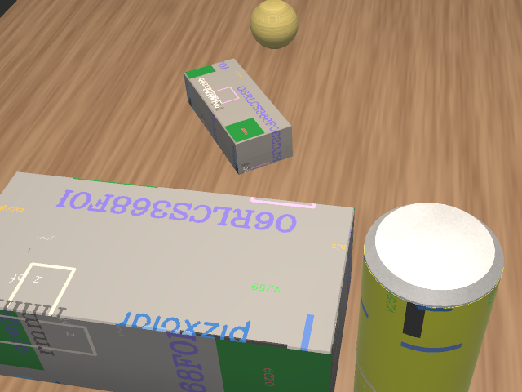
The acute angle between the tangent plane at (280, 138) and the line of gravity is 0 degrees.
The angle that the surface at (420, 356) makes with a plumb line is 0 degrees.
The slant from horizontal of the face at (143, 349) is 90 degrees.
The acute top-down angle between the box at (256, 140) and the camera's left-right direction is 65 degrees.
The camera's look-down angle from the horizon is 43 degrees.
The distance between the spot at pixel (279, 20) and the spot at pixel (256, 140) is 0.155 m.
